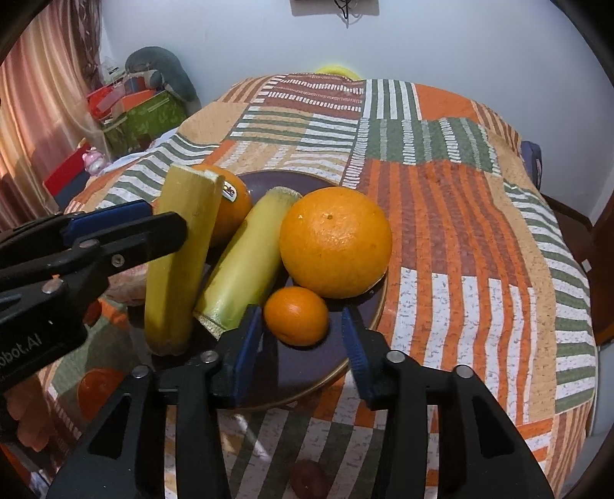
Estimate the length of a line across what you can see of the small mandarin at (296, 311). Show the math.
Physical span: about 3.1 cm
Opposite edges: (296, 286), (296, 346)
Span in pixels = 346 - 286 = 60 px
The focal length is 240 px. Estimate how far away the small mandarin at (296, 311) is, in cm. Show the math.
Depth = focal length * physical span / span in pixels = 240 * 3.1 / 60 = 12.4 cm
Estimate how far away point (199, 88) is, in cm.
113.8
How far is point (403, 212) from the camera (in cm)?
19.4
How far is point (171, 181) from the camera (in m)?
0.105
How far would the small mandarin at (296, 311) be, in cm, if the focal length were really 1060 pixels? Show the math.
Depth = focal length * physical span / span in pixels = 1060 * 3.1 / 60 = 54.8 cm
